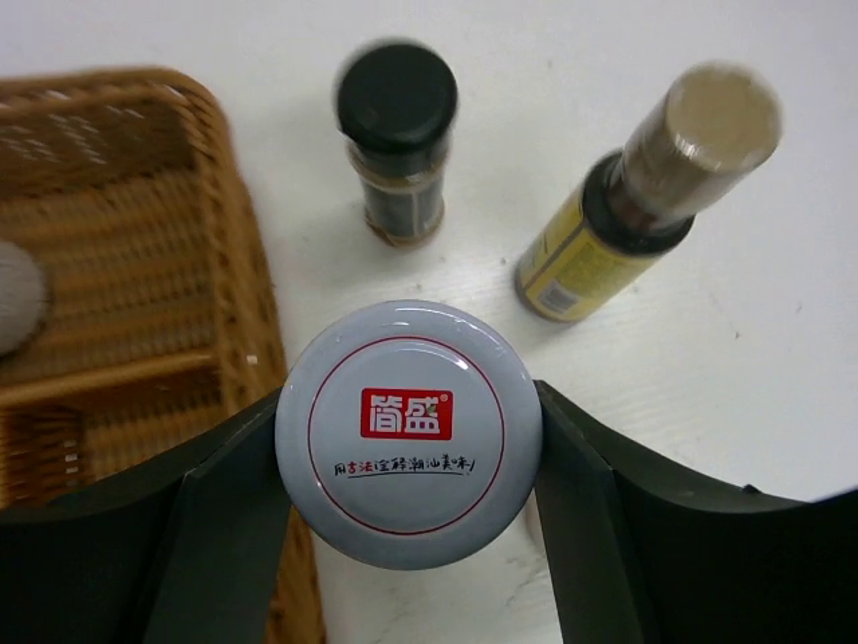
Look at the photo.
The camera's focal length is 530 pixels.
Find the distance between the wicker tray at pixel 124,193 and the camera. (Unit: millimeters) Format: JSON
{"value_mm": 259}
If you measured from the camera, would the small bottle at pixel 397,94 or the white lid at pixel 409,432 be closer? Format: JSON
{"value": "white lid"}
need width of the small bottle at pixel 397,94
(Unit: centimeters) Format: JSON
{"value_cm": 3.4}
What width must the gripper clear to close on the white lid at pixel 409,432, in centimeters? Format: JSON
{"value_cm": 5.8}
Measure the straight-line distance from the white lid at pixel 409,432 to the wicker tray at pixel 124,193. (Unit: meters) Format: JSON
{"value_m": 0.226}
